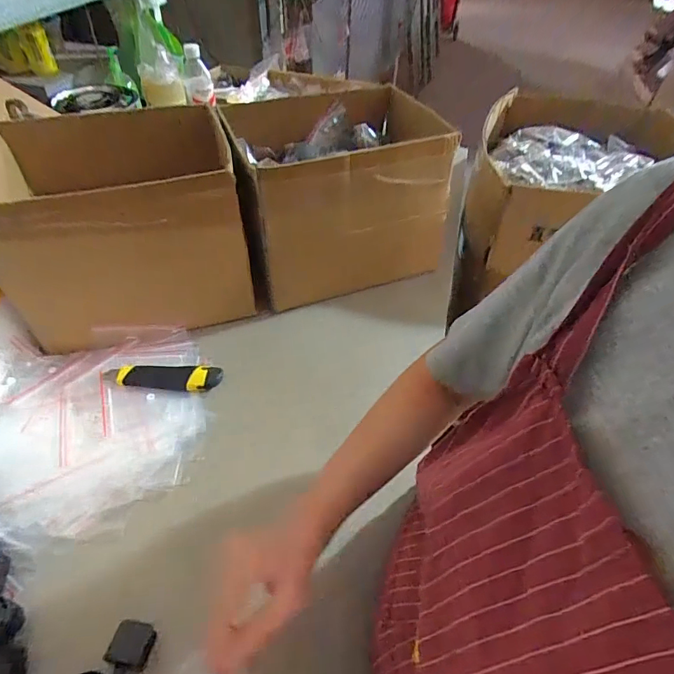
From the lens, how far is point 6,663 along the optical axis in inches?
15.95

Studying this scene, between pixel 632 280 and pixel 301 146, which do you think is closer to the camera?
pixel 632 280

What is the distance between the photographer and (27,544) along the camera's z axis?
1.577 feet

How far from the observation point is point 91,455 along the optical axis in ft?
1.813

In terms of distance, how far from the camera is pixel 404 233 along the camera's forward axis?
2.375 feet

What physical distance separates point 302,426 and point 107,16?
137.3cm

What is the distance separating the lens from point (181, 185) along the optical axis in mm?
548

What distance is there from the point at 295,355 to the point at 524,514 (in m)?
0.492

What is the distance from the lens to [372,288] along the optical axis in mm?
790

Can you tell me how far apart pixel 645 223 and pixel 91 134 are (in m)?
0.781

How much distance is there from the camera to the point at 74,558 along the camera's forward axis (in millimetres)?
479

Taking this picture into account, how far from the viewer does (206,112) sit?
2.349 ft

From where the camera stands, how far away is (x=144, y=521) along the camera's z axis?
1.676 feet

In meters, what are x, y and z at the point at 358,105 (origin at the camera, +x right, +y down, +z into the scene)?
(0.038, -0.398, 0.774)

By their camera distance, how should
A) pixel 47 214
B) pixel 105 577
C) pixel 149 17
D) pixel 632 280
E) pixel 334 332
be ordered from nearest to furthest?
pixel 632 280 < pixel 105 577 < pixel 47 214 < pixel 334 332 < pixel 149 17

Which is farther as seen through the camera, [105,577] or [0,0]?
[0,0]

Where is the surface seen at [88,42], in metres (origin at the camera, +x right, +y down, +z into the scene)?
(-0.755, -0.892, 1.363)

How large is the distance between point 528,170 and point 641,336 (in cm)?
74.8

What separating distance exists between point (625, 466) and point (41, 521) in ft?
1.858

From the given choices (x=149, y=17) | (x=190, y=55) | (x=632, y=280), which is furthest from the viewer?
(x=149, y=17)

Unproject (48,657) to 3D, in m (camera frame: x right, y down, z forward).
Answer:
(-0.268, 0.298, 0.417)

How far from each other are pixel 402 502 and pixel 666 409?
370 millimetres

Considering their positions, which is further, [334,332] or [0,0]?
[0,0]
